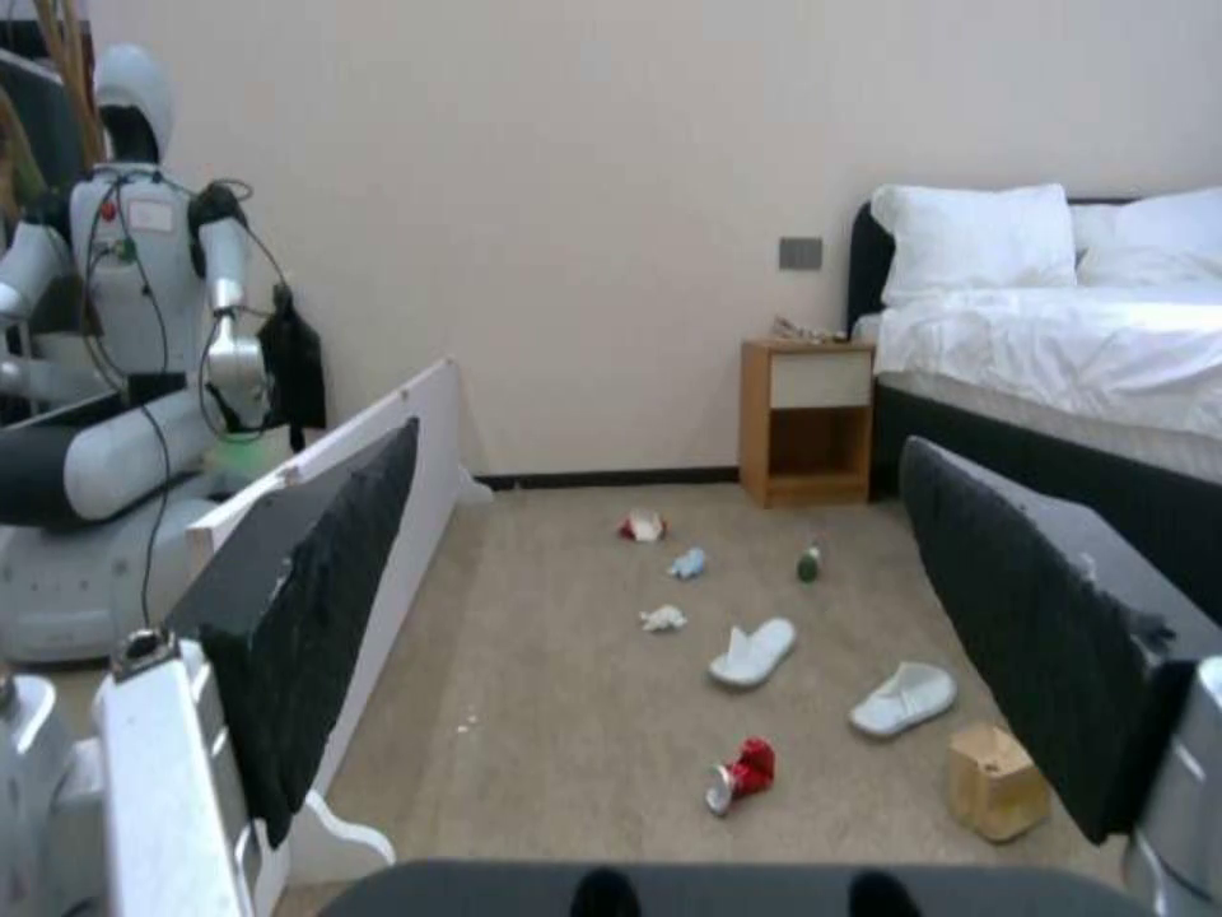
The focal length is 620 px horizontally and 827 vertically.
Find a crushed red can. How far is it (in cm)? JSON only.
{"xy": [749, 774], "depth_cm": 98.8}
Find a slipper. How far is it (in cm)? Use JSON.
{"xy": [918, 692], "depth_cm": 119.0}
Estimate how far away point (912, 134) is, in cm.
241.6
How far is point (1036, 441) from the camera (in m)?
1.509
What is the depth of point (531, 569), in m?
1.802
